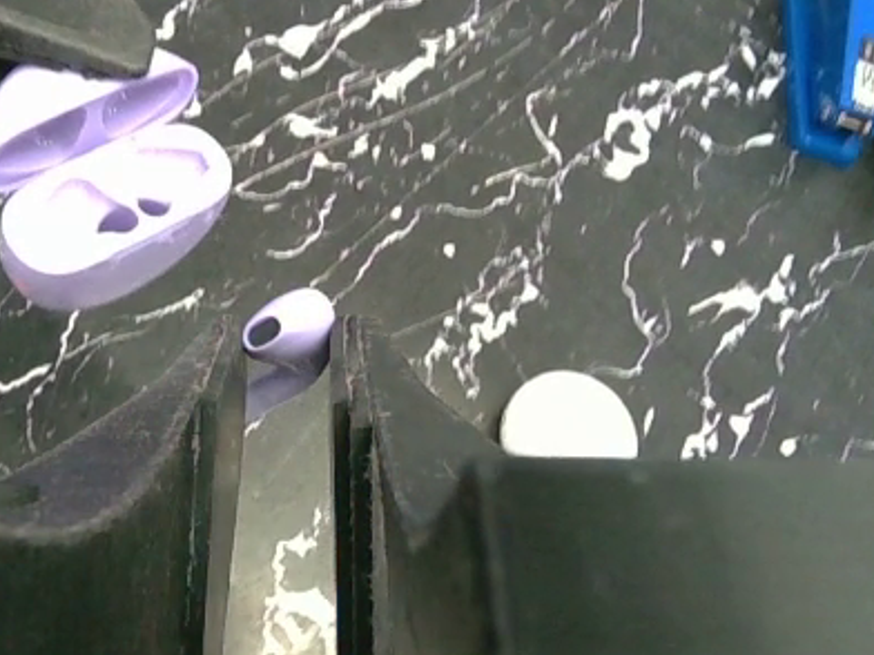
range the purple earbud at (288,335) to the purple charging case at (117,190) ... 1.9 inches
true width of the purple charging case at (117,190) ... 1.7 inches
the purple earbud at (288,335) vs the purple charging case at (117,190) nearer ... The purple earbud
